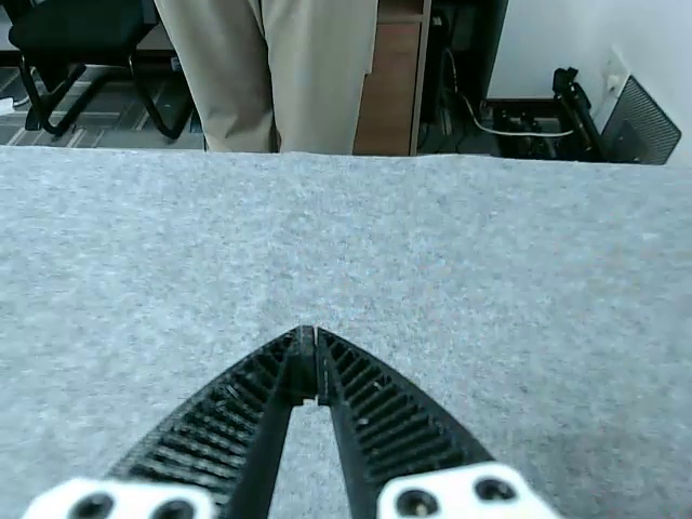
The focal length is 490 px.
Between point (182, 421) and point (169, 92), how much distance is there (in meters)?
1.975

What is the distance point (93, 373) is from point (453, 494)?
1.225 ft

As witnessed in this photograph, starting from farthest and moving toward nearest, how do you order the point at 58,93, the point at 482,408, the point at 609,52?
the point at 58,93 → the point at 609,52 → the point at 482,408

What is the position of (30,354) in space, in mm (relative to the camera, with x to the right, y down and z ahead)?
(-245, 80, 398)

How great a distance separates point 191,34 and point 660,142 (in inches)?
33.70

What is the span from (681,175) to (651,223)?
7.7cm

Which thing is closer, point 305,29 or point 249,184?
point 249,184

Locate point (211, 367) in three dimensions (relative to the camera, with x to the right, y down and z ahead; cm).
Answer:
(-9.4, 8.5, 37.5)

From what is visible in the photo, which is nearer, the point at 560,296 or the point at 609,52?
the point at 560,296

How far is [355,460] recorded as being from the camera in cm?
9.1

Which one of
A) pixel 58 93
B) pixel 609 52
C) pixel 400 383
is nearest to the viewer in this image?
pixel 400 383

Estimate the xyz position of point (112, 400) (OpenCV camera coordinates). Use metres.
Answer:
(-0.164, 0.108, 0.365)

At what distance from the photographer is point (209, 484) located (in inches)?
3.15

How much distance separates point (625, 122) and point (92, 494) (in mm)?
1197

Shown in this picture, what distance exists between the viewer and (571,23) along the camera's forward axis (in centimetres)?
118.8

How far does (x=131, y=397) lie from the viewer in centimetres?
36.5

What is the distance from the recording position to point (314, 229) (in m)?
0.458

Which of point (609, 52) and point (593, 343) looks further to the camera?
point (609, 52)

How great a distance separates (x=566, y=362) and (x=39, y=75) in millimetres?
2130

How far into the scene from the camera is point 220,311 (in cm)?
40.8

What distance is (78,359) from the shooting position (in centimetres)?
39.1

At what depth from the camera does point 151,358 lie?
385mm

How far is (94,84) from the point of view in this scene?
6.405 ft
